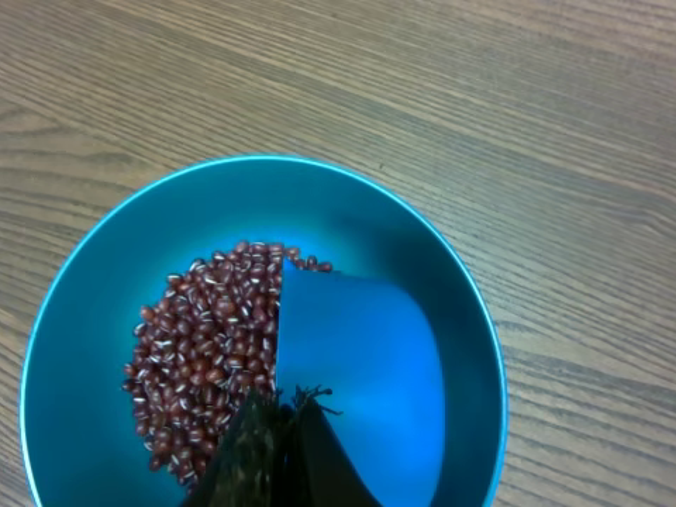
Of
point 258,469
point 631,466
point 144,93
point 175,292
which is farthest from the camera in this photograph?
point 144,93

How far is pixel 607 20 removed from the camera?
11.96 inches

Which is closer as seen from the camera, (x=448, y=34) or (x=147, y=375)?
(x=147, y=375)

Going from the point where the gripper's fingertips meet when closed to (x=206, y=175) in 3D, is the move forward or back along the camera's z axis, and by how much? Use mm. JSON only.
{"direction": "forward", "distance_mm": 76}

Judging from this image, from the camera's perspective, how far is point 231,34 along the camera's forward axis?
0.29 metres

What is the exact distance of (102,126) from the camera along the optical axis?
27.9cm

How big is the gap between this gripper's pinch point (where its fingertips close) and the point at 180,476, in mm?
130

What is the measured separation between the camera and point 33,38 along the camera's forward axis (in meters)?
0.29

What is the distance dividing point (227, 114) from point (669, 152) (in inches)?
10.46

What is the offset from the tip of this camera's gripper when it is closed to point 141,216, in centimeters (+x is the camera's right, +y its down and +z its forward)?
(-6.7, -4.9, 7.8)

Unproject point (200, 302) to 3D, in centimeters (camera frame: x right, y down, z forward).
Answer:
(-6.2, 2.2, 20.2)

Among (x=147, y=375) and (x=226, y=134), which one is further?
(x=226, y=134)

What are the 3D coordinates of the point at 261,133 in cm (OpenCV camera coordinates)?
(-4.8, -7.5, 28.2)

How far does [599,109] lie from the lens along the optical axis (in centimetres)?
29.2

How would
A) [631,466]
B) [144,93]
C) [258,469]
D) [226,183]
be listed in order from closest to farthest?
[258,469] → [226,183] → [631,466] → [144,93]

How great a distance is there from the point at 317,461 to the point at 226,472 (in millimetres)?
13

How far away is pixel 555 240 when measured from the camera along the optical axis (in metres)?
0.27

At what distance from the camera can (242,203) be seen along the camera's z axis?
0.19 meters

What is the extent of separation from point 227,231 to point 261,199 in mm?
28

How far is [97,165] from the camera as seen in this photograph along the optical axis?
27.4 centimetres

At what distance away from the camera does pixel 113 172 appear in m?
0.27

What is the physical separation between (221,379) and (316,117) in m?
0.17

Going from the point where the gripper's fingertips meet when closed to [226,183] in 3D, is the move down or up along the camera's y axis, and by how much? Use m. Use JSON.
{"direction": "up", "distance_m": 0.062}

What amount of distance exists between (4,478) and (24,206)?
6.26 inches

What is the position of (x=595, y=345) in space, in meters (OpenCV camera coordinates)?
(0.139, 0.050, 0.264)

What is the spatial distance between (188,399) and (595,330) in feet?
0.72
